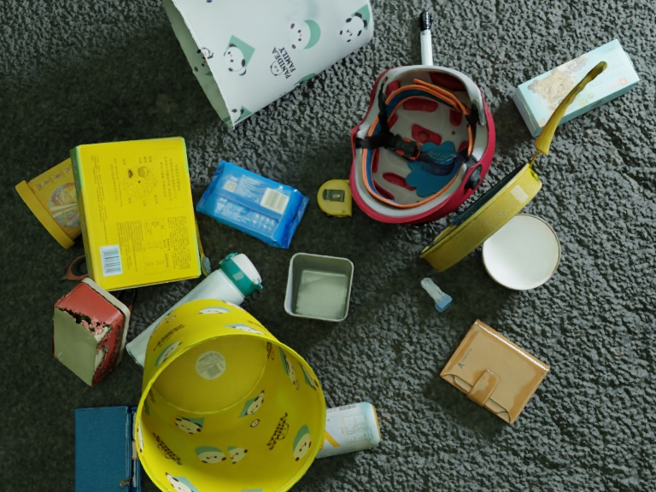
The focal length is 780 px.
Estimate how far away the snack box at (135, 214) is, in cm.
114.6
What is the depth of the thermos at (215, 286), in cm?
118.2
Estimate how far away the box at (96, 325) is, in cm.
112.5
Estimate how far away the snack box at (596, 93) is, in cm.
119.9
